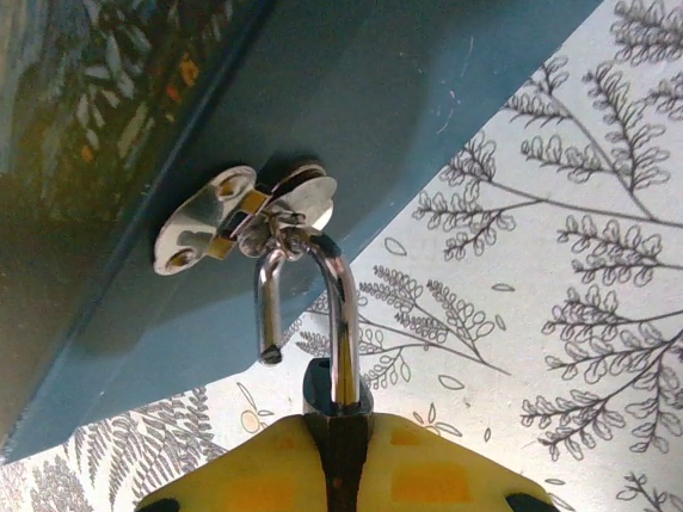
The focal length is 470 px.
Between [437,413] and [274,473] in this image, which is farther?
[437,413]

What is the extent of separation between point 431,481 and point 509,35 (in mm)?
78

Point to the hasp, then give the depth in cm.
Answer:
[242, 214], 7.5 cm

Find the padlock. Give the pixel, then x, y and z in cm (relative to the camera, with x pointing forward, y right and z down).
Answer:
[334,393], at (8.2, -0.1, 2.4)

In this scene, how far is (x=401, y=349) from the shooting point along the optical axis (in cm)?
12.3

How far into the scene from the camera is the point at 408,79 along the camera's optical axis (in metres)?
0.077

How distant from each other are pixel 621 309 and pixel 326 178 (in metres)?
0.065

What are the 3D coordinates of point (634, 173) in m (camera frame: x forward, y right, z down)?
(0.092, 0.058, -0.016)

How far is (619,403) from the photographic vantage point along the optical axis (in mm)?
95

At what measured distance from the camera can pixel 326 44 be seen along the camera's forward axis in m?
0.061

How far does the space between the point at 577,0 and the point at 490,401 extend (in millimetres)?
86

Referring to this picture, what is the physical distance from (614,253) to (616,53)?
1.57 inches

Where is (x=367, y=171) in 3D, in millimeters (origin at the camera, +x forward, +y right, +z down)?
(93, 5, -17)

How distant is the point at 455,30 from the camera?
0.075 m

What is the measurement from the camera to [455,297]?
0.375 feet

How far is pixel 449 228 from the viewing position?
11.4 cm

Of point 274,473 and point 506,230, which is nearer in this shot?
point 274,473

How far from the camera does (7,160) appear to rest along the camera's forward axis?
0.264 feet
